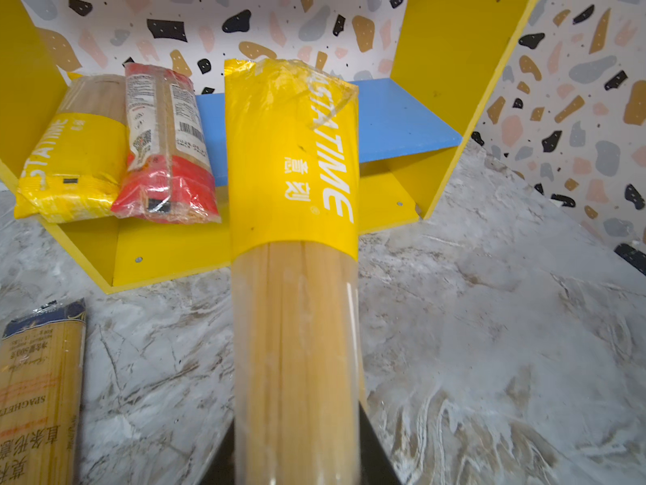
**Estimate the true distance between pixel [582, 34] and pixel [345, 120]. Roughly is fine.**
I'd say 662 mm.

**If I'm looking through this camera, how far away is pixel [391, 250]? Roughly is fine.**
Somewhere near 438 mm.

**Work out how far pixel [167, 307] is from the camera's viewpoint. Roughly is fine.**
It's roughly 338 mm from the lens.

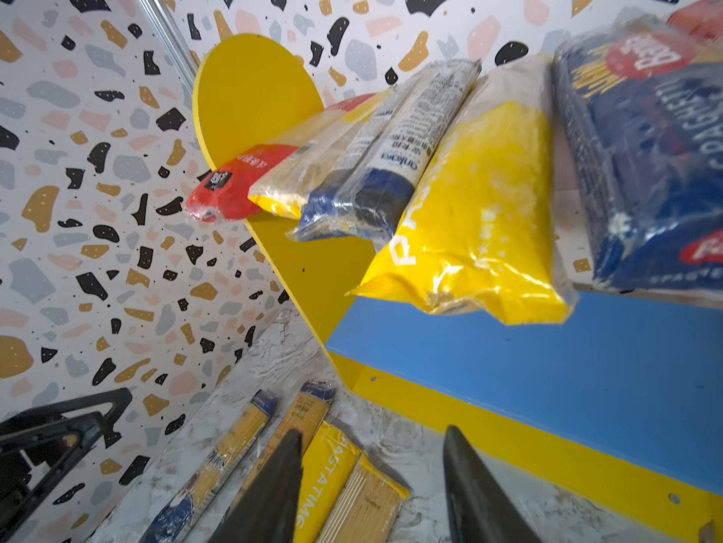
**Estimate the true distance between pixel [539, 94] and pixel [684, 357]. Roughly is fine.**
I'd say 323 mm.

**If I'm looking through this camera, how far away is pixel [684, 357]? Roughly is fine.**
Somewhere near 317 mm.

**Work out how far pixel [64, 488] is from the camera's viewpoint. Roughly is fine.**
It's roughly 600 mm from the lens.

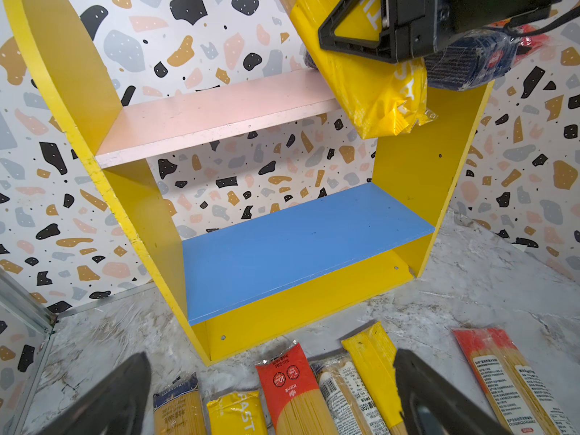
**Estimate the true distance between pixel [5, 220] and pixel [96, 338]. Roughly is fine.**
I'd say 288 mm.

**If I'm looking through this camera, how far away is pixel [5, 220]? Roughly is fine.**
Somewhere near 442 mm.

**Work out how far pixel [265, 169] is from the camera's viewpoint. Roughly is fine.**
It's roughly 628 mm from the lens.

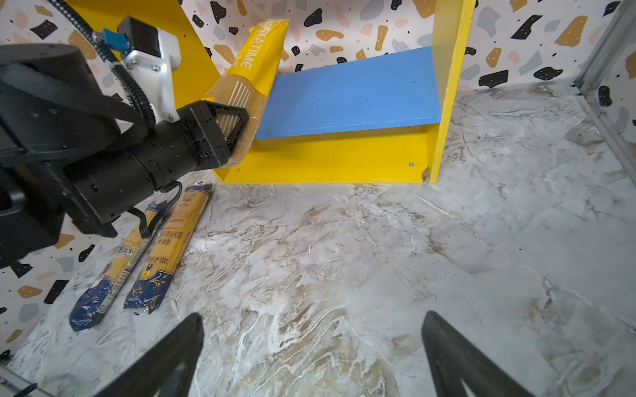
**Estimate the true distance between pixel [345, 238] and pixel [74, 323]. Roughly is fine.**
I'd say 547 mm.

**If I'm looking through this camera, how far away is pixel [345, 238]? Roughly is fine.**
Somewhere near 410 mm.

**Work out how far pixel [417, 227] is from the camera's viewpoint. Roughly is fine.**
It's roughly 383 mm from the lens.

